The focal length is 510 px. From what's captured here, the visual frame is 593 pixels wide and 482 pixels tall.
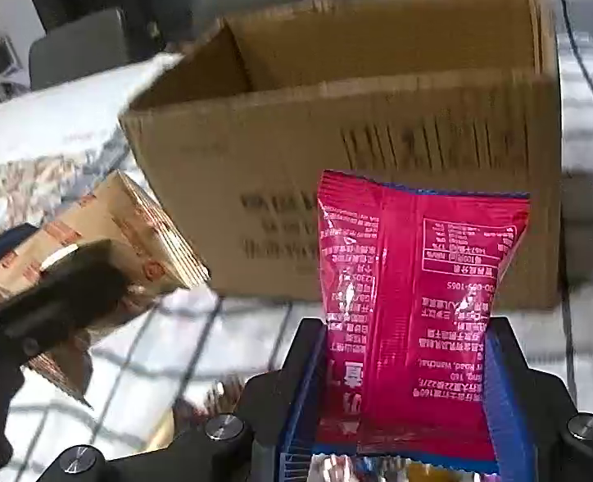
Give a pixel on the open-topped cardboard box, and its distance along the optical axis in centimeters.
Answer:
(364, 140), 21.8 centimeters

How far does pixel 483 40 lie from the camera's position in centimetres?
29.7

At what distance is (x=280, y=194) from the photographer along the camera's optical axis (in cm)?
26.1

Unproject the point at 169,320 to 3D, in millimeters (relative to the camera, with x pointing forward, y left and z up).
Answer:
(365, 96, -59)

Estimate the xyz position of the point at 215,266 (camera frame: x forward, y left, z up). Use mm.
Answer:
(333, 54, -17)

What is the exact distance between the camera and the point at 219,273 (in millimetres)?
339

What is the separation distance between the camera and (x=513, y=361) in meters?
0.093

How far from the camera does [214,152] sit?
25.7cm

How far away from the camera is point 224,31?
0.356 metres

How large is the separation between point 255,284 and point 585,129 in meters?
0.294

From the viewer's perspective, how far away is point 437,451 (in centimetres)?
10.8

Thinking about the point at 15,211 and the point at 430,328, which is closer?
the point at 430,328

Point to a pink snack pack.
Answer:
[421, 288]

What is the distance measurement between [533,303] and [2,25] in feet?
8.199

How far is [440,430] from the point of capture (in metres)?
0.107

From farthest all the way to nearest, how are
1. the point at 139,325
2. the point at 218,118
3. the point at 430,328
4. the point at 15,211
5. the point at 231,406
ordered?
the point at 15,211 > the point at 139,325 > the point at 231,406 > the point at 218,118 > the point at 430,328

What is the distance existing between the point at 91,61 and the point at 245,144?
90.9cm

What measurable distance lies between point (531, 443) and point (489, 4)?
29.0cm

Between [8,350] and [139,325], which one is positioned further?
[139,325]
